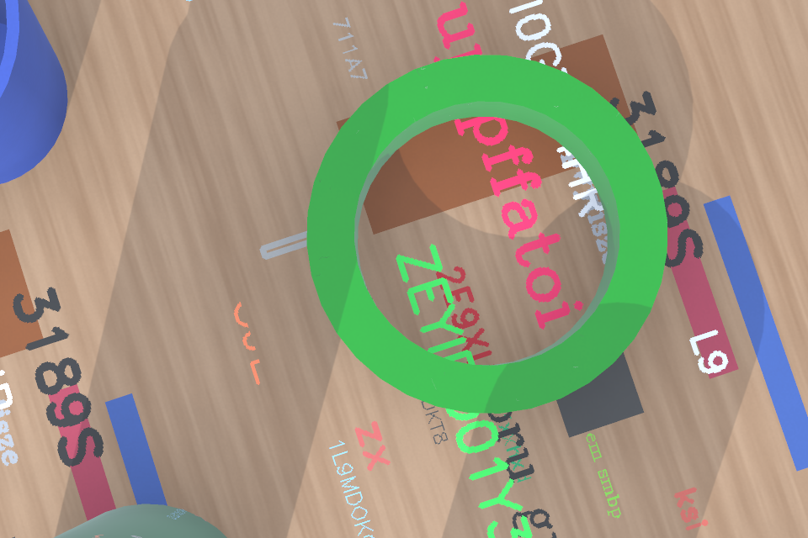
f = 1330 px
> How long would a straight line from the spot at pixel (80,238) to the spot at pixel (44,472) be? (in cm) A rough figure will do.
7
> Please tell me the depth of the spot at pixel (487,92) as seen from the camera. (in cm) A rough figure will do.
38
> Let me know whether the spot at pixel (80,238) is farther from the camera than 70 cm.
Nope
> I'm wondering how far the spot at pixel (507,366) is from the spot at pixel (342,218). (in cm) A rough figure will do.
6
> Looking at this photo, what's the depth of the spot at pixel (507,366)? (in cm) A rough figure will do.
38
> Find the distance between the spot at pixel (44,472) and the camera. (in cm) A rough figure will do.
40
